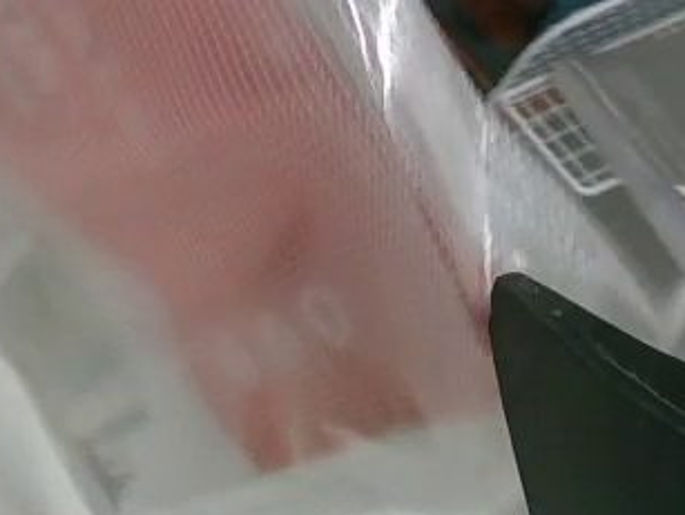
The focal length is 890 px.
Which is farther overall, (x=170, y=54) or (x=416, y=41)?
(x=170, y=54)

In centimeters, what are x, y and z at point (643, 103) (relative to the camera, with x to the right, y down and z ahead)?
(14.1, -7.3, 42.4)

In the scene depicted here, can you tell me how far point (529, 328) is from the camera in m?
0.131

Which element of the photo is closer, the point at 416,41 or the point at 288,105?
the point at 416,41

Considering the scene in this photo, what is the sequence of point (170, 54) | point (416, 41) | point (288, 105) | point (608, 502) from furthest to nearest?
point (170, 54) → point (288, 105) → point (416, 41) → point (608, 502)

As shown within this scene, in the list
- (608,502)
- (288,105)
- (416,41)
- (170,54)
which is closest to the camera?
(608,502)

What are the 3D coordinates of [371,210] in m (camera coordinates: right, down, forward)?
(0.005, -0.010, 0.178)

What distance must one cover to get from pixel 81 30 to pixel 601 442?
0.575 ft

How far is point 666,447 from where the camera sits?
0.089 m

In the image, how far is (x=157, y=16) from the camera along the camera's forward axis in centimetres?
20.0

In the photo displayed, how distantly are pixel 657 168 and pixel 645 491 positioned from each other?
333 millimetres

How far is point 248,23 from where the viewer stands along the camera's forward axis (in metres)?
0.179

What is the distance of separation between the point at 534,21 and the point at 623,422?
1.240ft

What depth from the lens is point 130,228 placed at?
0.254 m

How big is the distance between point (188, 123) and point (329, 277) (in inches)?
2.03

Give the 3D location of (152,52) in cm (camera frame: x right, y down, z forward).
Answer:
(-4.6, -5.0, 20.8)

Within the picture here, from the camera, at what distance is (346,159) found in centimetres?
17.6

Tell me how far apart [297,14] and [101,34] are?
76 mm

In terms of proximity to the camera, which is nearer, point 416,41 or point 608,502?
point 608,502

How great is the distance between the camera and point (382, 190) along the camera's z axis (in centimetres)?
17.2

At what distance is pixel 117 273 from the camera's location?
275 millimetres

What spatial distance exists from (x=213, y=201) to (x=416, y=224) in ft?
0.221

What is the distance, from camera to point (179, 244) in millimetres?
239
